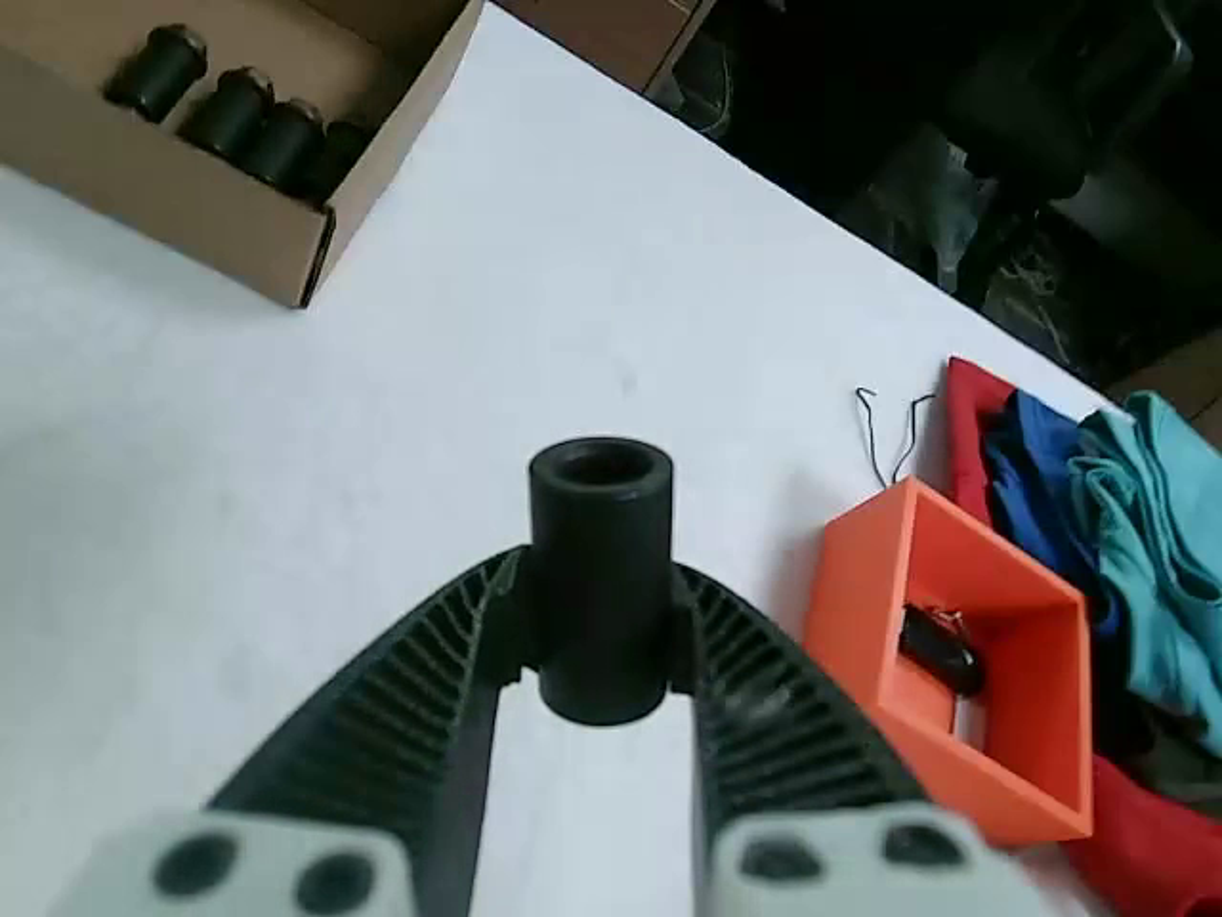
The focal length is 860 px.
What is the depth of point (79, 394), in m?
0.254
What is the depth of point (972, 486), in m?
0.418
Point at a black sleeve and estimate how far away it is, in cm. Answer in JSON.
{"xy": [602, 575], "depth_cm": 12.2}
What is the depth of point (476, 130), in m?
0.390
